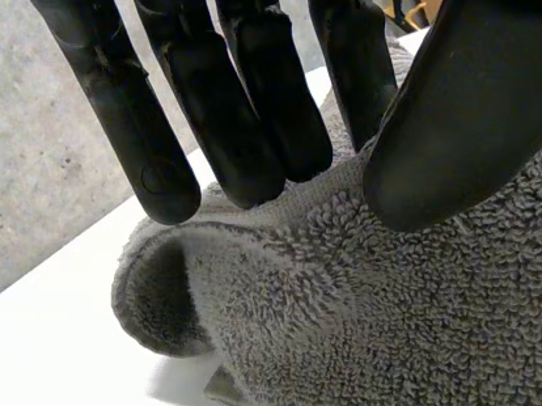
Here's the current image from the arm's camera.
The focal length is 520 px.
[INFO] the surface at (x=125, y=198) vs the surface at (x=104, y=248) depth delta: 143 millimeters
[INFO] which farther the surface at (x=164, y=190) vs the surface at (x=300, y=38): the surface at (x=300, y=38)
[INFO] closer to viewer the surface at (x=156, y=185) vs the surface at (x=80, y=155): the surface at (x=156, y=185)
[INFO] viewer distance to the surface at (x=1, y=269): 562 millimeters
